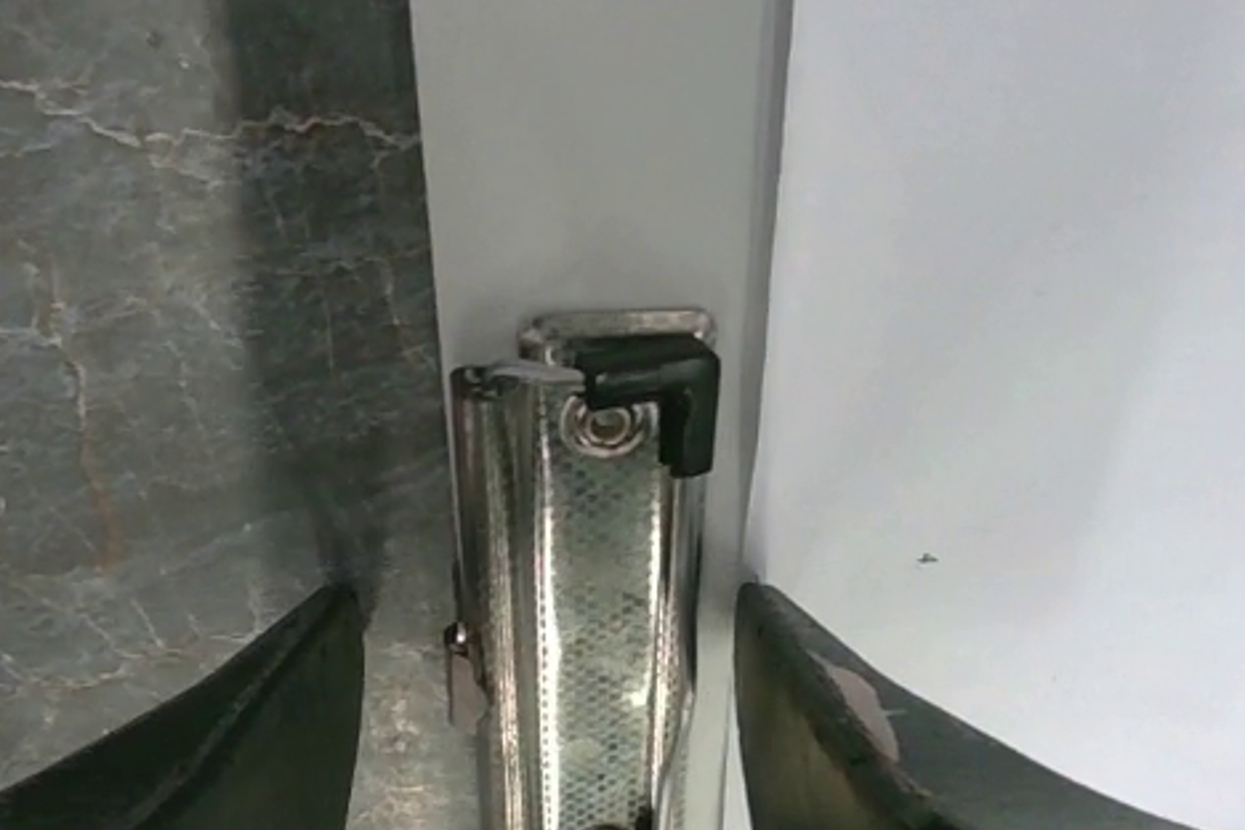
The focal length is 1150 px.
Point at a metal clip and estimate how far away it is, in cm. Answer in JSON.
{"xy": [583, 416], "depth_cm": 12.6}
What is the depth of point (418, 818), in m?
0.172
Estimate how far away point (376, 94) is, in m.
0.116
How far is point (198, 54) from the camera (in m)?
0.113
